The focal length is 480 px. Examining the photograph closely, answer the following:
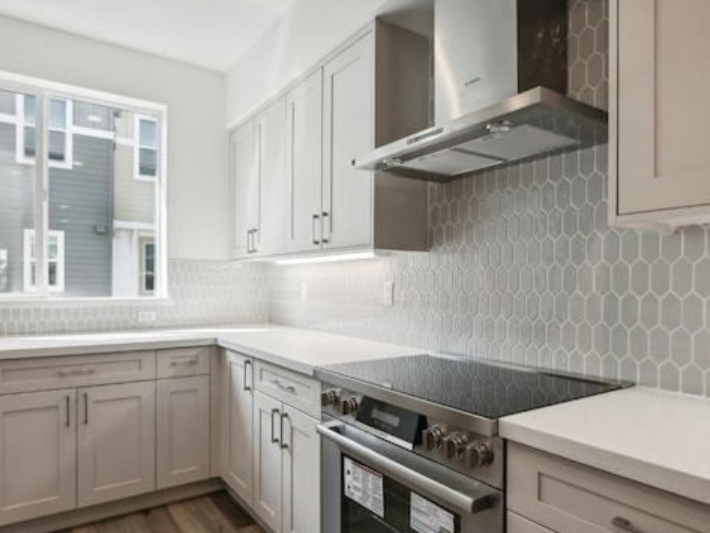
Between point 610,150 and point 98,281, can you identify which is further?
point 98,281

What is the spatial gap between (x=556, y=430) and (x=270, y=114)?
2.43 m

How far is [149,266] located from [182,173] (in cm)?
70

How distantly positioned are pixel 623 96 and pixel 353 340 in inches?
67.4

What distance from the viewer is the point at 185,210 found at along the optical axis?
130 inches

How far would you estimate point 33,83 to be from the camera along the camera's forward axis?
280 cm

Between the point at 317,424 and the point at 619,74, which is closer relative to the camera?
the point at 619,74

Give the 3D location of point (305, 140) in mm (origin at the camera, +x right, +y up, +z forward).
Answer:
(-270, 664, 2536)

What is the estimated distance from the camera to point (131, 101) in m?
3.14

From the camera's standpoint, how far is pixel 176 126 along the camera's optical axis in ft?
10.8

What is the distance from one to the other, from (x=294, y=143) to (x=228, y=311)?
4.68 feet

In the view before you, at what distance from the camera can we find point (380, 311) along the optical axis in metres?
2.53

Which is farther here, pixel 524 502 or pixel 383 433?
pixel 383 433

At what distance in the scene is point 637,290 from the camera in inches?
62.4

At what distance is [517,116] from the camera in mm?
1423

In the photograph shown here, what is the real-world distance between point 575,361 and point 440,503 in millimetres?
738

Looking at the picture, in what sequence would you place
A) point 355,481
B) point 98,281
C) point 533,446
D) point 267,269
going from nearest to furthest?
point 533,446 → point 355,481 → point 98,281 → point 267,269

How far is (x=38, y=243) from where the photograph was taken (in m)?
2.80

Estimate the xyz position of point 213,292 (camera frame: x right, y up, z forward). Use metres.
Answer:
(-1.03, -0.19, 3.39)

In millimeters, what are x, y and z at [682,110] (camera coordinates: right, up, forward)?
(748, 358, 1196)

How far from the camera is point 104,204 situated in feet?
10.1

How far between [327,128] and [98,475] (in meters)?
2.13

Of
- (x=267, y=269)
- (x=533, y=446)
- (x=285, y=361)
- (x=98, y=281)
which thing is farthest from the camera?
(x=267, y=269)
